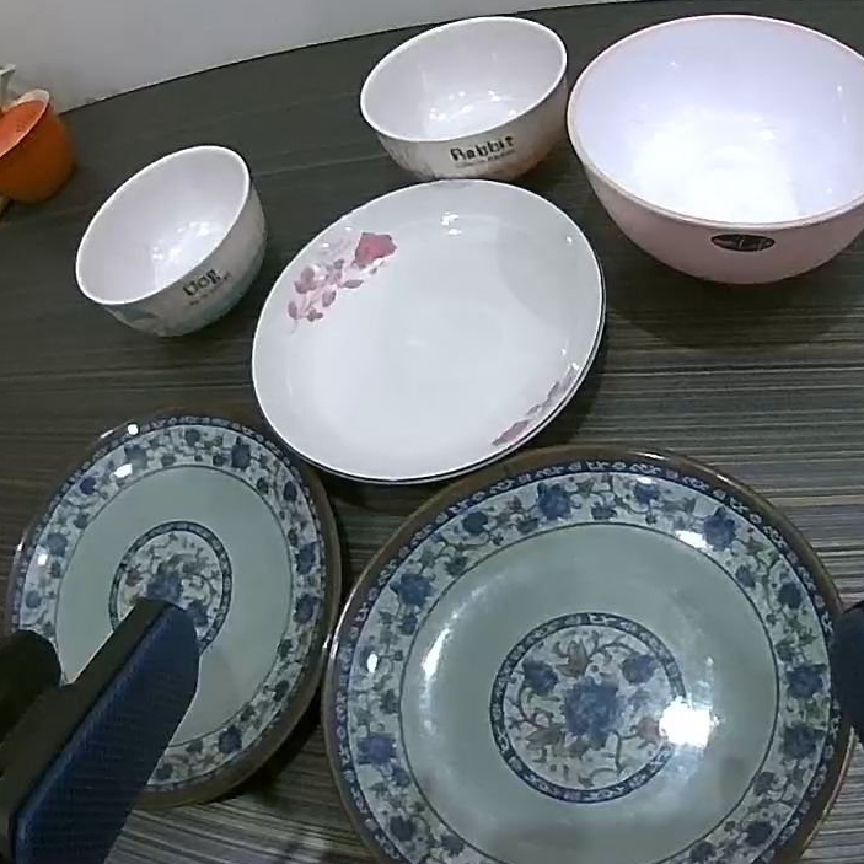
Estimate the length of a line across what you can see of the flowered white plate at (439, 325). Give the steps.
True size: about 16.5 cm
Edge pixels: (261, 407), (594, 256)
Size in the image = sqrt((594 - 261)^2 + (407 - 256)^2) = 366 px
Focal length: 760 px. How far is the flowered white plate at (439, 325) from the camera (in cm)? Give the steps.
Distance from the camera = focal length * true size / size in the image = 760 * 16.5 / 366 = 34.3 cm
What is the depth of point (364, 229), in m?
0.378
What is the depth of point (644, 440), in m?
0.317
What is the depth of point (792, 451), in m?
0.302
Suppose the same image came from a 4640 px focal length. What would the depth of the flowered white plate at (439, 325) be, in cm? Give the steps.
Distance from the camera = focal length * true size / size in the image = 4640 * 16.5 / 366 = 209.2 cm
